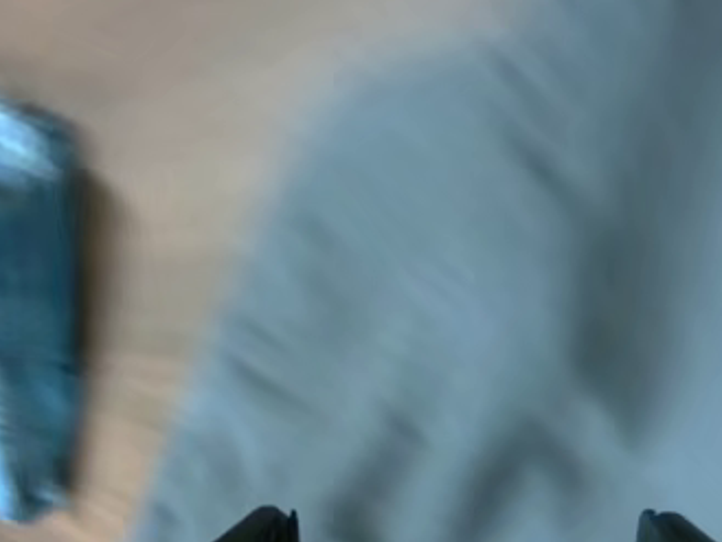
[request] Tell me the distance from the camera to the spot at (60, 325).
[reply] ~43.3 cm
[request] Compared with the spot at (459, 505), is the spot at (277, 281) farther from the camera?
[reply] Yes
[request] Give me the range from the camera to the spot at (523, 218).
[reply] ~21.5 cm
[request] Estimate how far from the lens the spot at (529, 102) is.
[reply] ~21.0 cm
